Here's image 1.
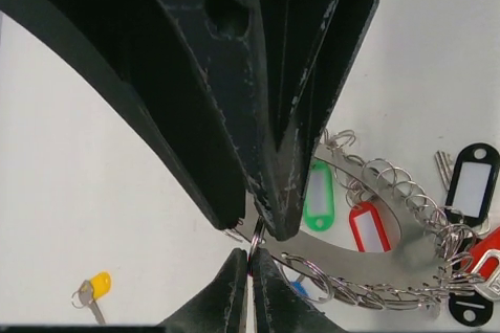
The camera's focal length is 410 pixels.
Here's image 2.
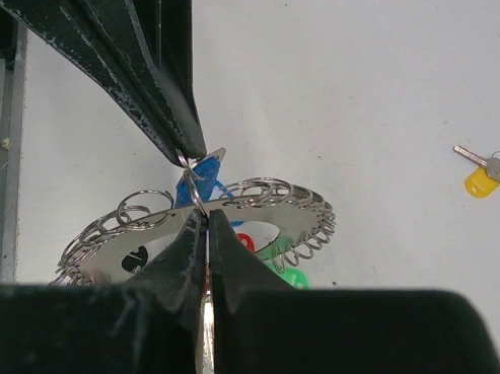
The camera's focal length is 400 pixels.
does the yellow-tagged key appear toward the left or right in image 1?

Left

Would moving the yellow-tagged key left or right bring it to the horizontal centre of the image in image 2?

Left

